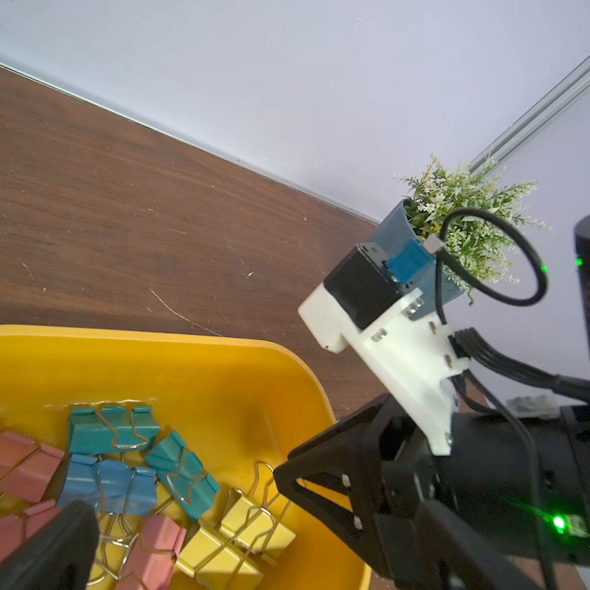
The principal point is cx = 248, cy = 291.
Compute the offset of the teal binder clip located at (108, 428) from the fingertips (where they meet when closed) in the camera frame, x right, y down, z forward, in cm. (-9.0, 1.3, 11.3)
